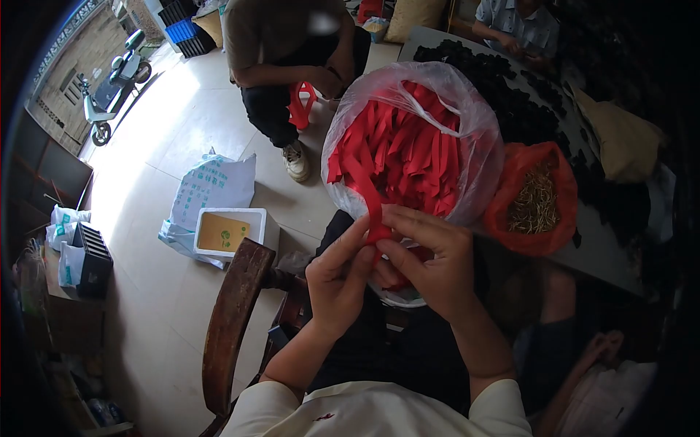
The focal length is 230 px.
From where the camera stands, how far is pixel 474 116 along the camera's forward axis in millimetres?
230

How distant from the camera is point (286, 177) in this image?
1.031 meters

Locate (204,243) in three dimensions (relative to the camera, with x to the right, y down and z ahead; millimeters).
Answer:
(-557, 95, 729)

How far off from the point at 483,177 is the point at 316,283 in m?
0.296

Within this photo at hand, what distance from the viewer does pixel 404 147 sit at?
0.344 metres

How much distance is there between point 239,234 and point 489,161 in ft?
2.942

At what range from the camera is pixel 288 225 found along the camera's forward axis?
1.006m

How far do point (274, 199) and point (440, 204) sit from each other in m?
0.876

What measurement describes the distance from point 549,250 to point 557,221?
75 millimetres

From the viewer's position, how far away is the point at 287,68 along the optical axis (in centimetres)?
55.5

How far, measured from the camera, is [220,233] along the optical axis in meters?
0.789

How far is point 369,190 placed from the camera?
0.190 m

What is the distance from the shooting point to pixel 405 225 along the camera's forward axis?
18.7cm

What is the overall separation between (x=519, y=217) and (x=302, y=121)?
41.77 inches

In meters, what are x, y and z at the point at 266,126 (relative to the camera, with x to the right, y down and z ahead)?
(-0.306, -0.339, 0.732)

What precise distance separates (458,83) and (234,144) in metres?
1.254

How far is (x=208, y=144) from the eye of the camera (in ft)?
3.896

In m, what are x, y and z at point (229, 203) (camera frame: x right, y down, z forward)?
(-0.586, -0.076, 0.976)
